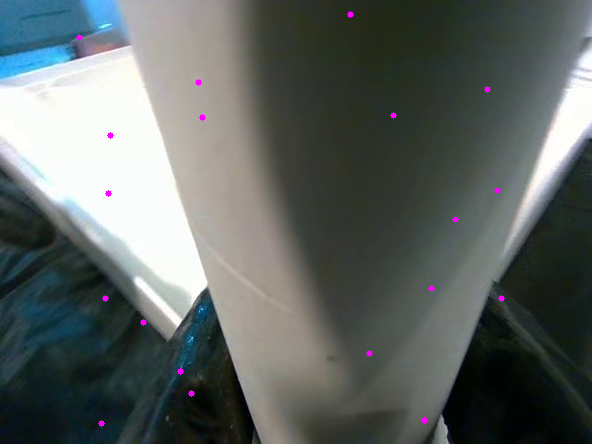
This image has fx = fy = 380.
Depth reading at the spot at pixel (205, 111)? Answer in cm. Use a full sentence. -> From the lens, the spot at pixel (205, 111) is about 4.7 cm away.
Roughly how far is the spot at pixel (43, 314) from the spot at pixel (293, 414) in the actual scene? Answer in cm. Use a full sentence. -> Between the spot at pixel (43, 314) and the spot at pixel (293, 414), the distance is 17.6 cm.
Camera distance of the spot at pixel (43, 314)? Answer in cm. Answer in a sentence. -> The distance between the camera and the spot at pixel (43, 314) comes out to 18.3 cm.
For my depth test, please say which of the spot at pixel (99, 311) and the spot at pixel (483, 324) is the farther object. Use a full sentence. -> Between the spot at pixel (483, 324) and the spot at pixel (99, 311), the one that lies farther from the camera is the spot at pixel (99, 311).
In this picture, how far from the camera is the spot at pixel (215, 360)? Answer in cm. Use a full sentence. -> The camera is separated from the spot at pixel (215, 360) by 6.0 cm.
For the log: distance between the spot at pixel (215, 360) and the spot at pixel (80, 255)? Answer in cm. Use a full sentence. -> As the crow flies, the spot at pixel (215, 360) to the spot at pixel (80, 255) is 19.5 cm.
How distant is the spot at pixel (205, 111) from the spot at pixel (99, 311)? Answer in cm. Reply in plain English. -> Straight-line distance, the spot at pixel (99, 311) to the spot at pixel (205, 111): 17.8 cm.
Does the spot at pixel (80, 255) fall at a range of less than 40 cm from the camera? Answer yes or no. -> yes
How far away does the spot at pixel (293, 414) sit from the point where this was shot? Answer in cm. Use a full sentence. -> In camera coordinates, the spot at pixel (293, 414) has a depth of 5.9 cm.
